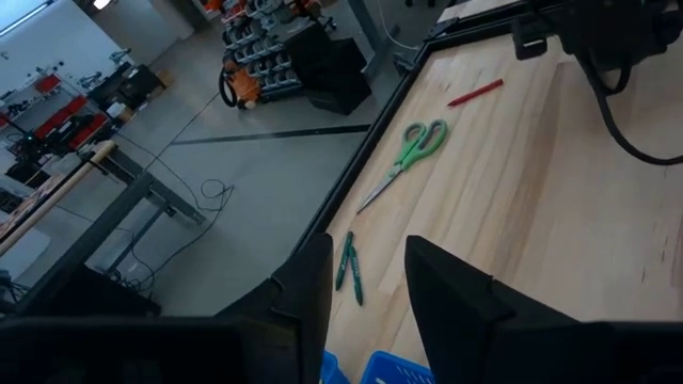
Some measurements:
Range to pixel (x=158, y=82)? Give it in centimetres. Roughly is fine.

560 centimetres

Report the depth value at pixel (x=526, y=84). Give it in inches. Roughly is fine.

20 inches

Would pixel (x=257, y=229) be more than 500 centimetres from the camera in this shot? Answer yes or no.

no

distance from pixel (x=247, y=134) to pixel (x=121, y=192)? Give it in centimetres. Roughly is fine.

122 centimetres

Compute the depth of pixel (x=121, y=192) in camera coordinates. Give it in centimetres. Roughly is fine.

254 centimetres

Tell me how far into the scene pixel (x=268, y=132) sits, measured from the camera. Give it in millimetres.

3117 millimetres

